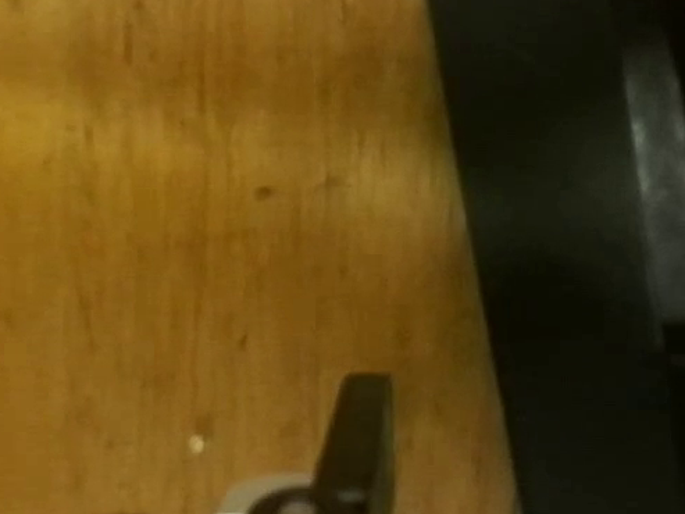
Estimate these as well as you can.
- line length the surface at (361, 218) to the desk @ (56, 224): 4.9 centimeters
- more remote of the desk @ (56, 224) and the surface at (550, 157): The desk @ (56, 224)
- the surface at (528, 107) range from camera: 14.5 centimeters
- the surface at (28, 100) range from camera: 16.8 centimeters
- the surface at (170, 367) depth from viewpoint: 17.4 centimeters
